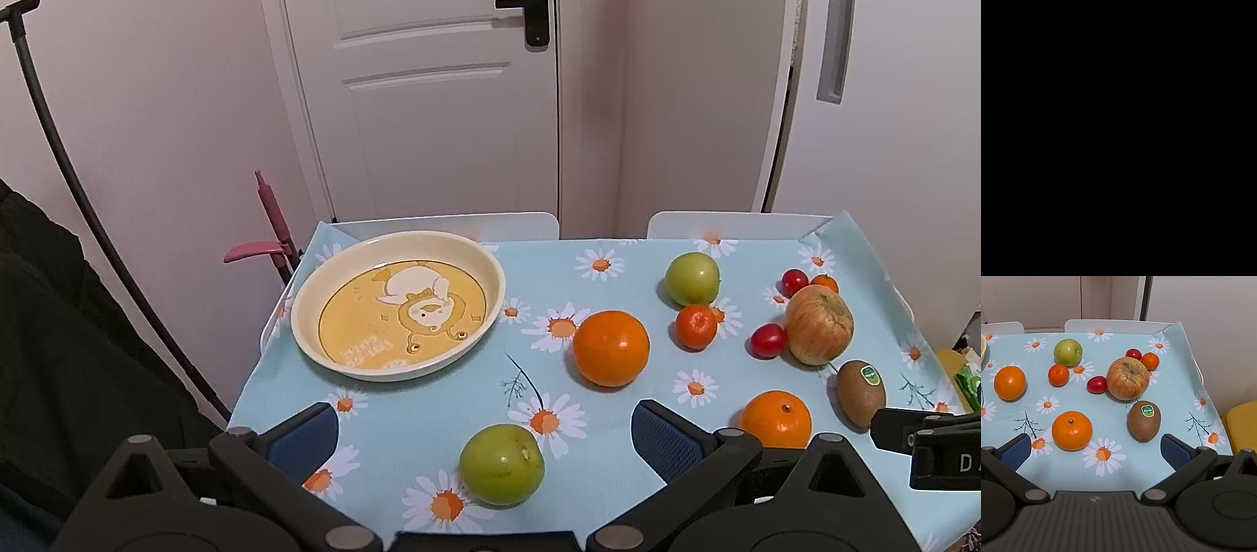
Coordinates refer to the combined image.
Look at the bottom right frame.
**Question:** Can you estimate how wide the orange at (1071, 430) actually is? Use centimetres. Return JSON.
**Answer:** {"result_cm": 5.7}

